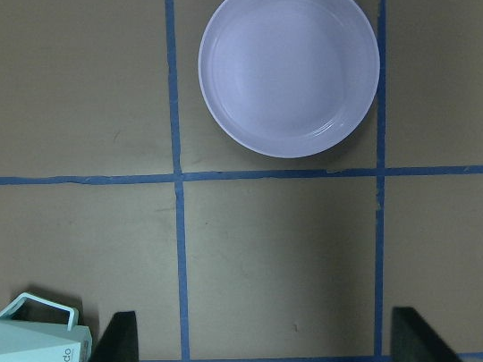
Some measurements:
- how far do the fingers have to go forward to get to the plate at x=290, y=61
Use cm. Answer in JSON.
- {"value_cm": 33.7}
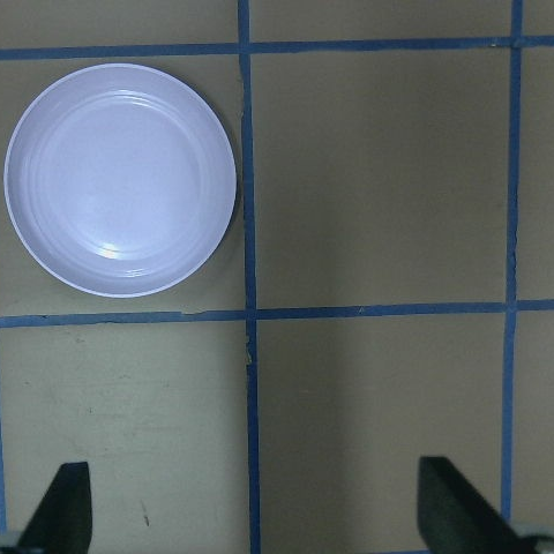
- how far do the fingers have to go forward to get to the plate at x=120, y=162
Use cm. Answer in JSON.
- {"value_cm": 33.9}
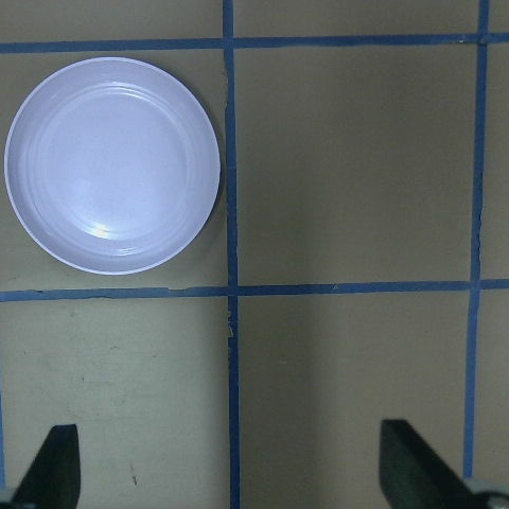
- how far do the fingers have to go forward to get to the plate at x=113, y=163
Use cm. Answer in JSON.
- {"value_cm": 33.4}
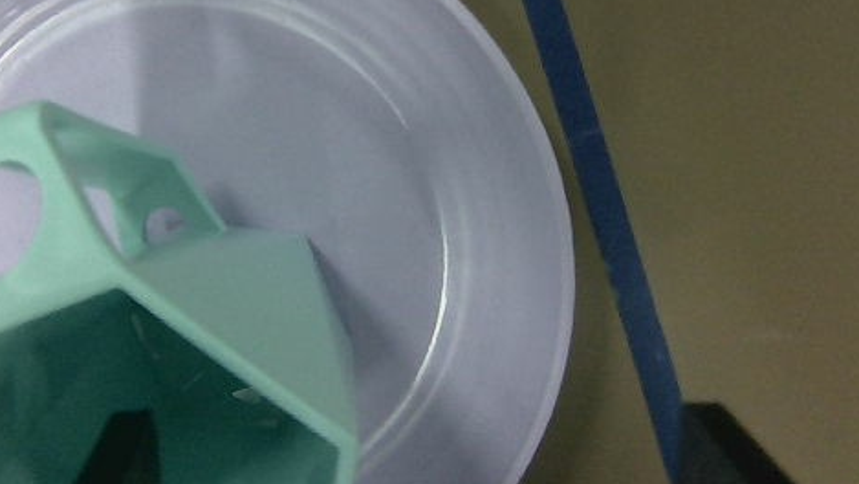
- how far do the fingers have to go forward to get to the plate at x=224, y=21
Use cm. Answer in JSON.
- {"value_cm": 9.9}
